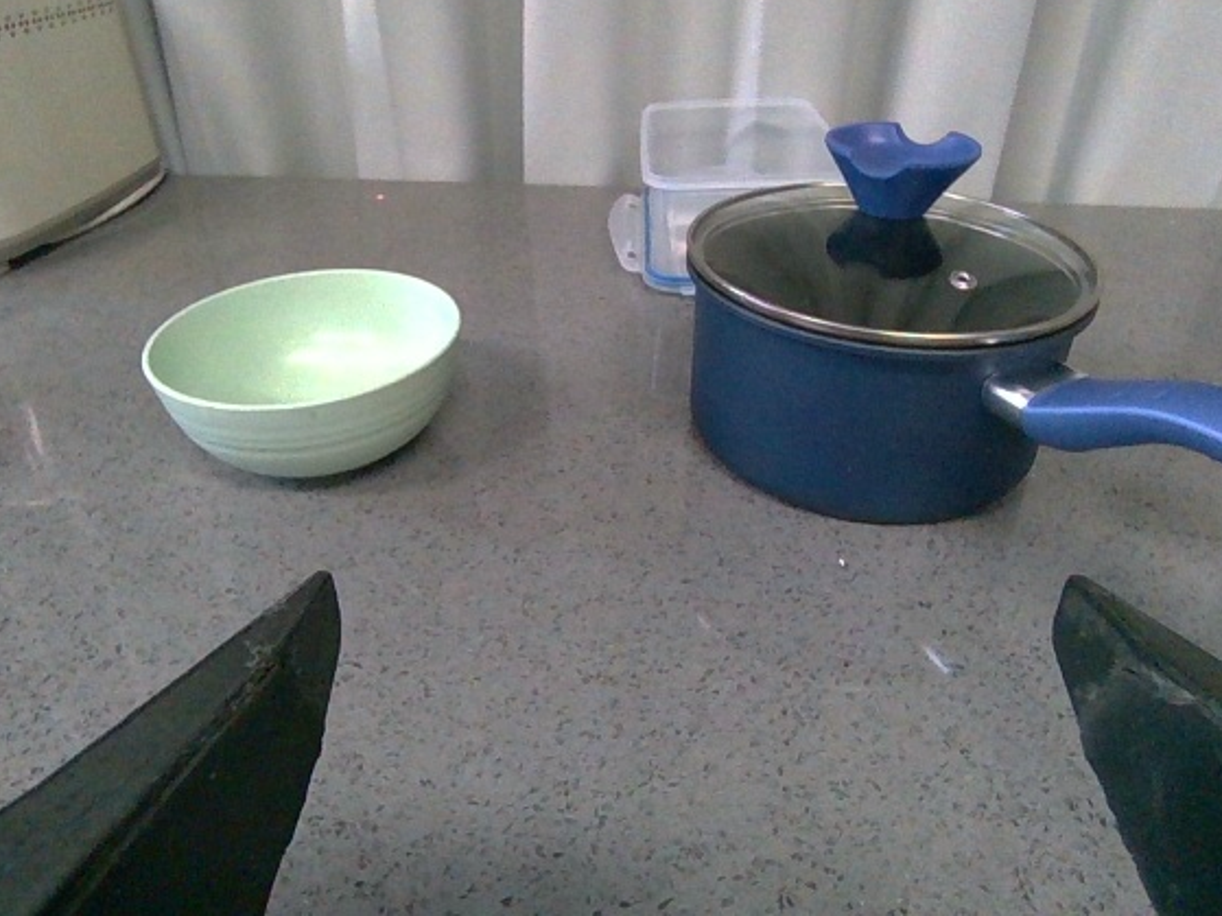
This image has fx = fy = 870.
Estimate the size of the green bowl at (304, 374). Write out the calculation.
True size ≈ 12.5 cm
Edge pixels: (145, 372), (451, 372)
Apparent size = 451 - 145 = 306 px
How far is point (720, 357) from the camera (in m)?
0.35
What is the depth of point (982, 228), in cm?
37.2
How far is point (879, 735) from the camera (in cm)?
26.5
